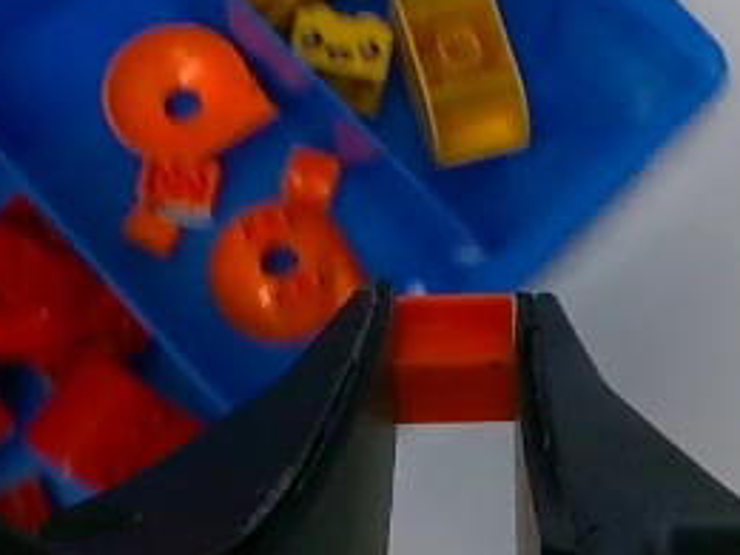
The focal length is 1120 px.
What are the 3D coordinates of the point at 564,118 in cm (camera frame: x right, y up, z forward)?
(7.1, 5.8, 39.5)

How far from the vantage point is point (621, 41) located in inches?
13.41

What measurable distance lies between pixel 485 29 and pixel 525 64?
4.1 cm

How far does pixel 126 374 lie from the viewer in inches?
13.44

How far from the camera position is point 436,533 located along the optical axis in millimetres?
74

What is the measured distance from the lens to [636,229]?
1.289ft

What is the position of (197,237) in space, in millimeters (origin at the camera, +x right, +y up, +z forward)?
(-57, 14, 385)

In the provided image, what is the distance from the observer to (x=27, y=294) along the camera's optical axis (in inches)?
13.44

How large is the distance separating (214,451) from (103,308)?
0.27 metres

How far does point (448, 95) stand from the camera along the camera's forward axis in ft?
1.16

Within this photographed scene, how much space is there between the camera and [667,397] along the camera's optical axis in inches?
14.95

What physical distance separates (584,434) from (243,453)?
28 millimetres

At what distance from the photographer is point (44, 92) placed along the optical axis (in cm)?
39.5

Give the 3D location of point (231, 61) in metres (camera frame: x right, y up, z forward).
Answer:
(-0.046, 0.074, 0.380)

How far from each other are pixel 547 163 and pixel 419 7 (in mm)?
73

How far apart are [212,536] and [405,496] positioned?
0.59 inches

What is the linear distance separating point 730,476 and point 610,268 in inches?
3.21

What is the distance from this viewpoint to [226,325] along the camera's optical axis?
0.38m
